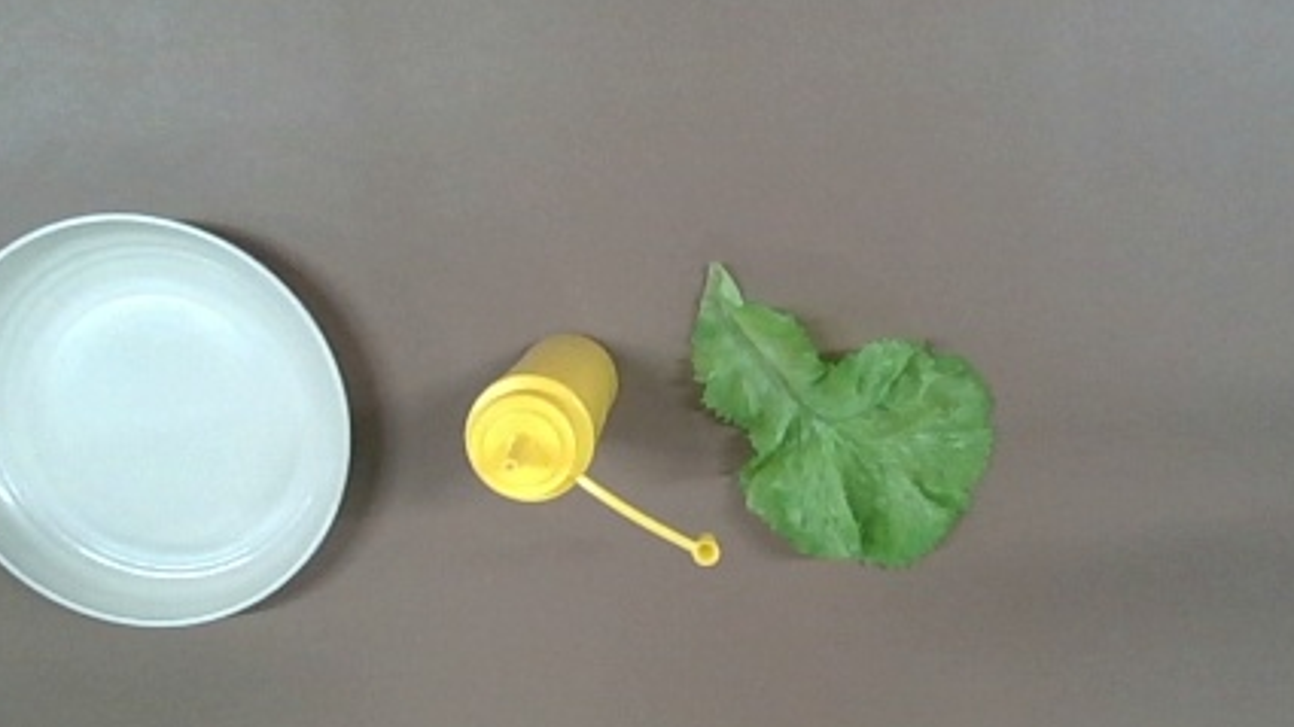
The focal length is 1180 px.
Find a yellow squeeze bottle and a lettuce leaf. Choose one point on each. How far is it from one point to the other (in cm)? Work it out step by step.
Yellow squeeze bottle: pixel (531, 421), depth ~ 41.9 cm
Lettuce leaf: pixel (878, 436), depth ~ 55.7 cm
Difference in the image plane ~ 14.4 cm
Depth difference = 55.7 - 41.9 = 13.8 cm
Straight-line distance = sqrt(difference in the image plane**2 + depth difference**2) = sqrt(14.4**2 + 13.8**2) = 19.9 cm
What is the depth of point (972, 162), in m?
0.546
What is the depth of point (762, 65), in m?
0.537
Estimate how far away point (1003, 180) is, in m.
0.548
